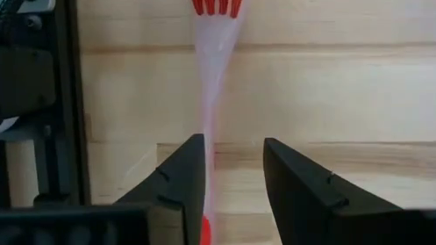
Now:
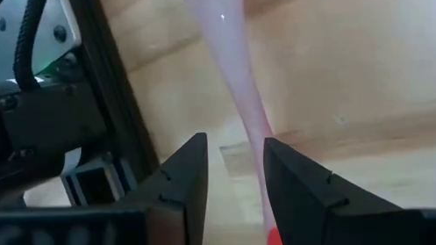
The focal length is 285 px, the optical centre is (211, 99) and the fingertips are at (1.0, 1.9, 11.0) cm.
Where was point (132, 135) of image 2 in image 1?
[71, 115]
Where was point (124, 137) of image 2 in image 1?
[67, 115]
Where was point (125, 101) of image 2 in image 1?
[74, 80]
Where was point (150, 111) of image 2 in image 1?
[94, 96]
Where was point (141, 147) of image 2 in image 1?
[77, 128]
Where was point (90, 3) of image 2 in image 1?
out of view
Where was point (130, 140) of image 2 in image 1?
[71, 119]
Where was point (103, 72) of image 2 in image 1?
[62, 46]
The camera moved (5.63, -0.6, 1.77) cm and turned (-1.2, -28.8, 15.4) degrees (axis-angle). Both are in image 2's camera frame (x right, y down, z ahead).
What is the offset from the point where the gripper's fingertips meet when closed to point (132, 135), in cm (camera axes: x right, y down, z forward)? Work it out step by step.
Same point in image 1: (71, 115)
Lens distortion: small
With the camera's turn undone = (71, 115) rotated by (1.2, 28.8, -15.4) degrees = (230, 122)
Parallax in x = 230 - 132 = 98 px
Pixels from centre = 230 - 211 = 19 px
Depth = (focal length × move right - pixels from centre × move ahead) / parallax = (285 × 5.63 - 19 × 1.77) / 98 = (1604.55 - 33.63) / 98 = 1570.92 / 98 = 16.0 cm
Right of the camera = (x - centre x) × depth / focal length = (132 - 211) × 16.0 / 285 = -4.4 cm
Down from the camera = (y - centre y) × depth / focal length = (135 - 99) × 16.0 / 285 = 2.0 cm
Offset = (right, down, depth) - fingertips = (-4.4, 2.0, 16.0) - (1.0, 1.9, 11.0) = (-5.4, 0.1, 5.0) cm
Would the fingertips close on that exact spot? no
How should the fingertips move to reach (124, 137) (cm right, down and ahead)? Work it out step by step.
Same point in image 1: (67, 115)
Lens distortion: small
With the camera's turn undone = (67, 115) rotated by (1.2, 28.8, -15.4) degrees = (227, 123)
Parallax in x = 227 - 124 = 103 px
Pixels from centre = 227 - 211 = 16 px
Depth = (focal length × move right - pixels from centre × move ahead) / parallax = (285 × 5.63 - 16 × 1.77) / 103 = (1604.55 - 28.32) / 103 = 1576.23 / 103 = 15.3 cm
Right of the camera = (x - centre x) × depth / focal length = (124 - 211) × 15.3 / 285 = -4.7 cm
Down from the camera = (y - centre y) × depth / focal length = (137 - 99) × 15.3 / 285 = 2.0 cm
Offset = (right, down, depth) - fingertips = (-4.7, 2.0, 15.3) - (1.0, 1.9, 11.0) = (-5.7, 0.1, 4.3) cm
Would the fingertips close on that exact spot? no
